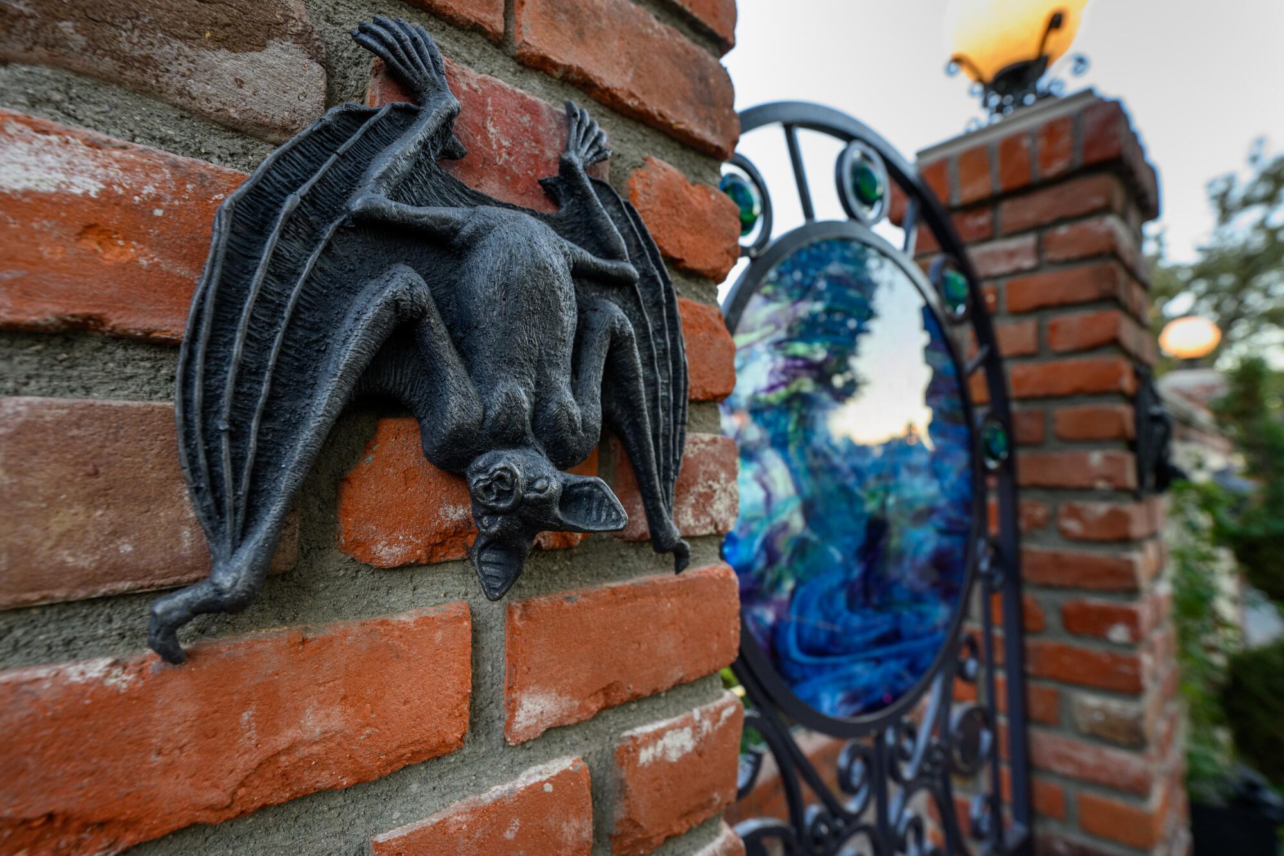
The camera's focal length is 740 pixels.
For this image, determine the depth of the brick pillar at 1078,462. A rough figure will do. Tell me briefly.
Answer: The estimated depth of the brick pillar at 1078,462 from the camera is 1.23 metres.
